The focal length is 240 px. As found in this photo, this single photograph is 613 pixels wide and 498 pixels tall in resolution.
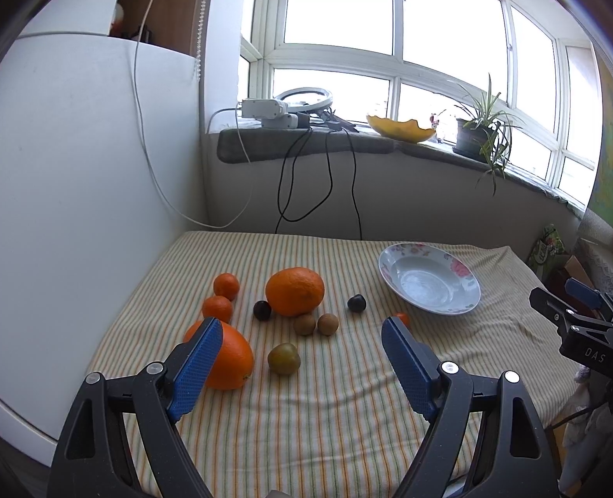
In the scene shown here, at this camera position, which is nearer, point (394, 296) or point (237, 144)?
point (394, 296)

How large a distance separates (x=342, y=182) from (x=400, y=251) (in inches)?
9.51

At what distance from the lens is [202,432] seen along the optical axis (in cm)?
15.6

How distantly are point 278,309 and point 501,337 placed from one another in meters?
0.334

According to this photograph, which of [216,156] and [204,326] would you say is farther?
[216,156]

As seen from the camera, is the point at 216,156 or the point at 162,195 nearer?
the point at 162,195

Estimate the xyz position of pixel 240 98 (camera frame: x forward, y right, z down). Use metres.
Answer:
(0.949, -0.309, -0.720)

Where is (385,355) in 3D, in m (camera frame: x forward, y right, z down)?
(0.247, 0.092, 0.122)

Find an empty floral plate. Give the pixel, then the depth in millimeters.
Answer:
(459, 286), 337 millimeters

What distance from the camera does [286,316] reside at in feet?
0.990

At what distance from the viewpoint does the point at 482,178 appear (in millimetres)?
532

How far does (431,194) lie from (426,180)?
0.143 feet

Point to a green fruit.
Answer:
(284,358)

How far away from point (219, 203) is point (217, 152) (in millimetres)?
137

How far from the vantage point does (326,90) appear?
84.0 centimetres

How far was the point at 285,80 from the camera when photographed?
1.060 m

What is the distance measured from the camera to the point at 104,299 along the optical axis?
0.235 m

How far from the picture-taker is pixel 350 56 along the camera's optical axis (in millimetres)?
937

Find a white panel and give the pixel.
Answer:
[74, 191]

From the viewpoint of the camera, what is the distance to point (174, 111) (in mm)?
367
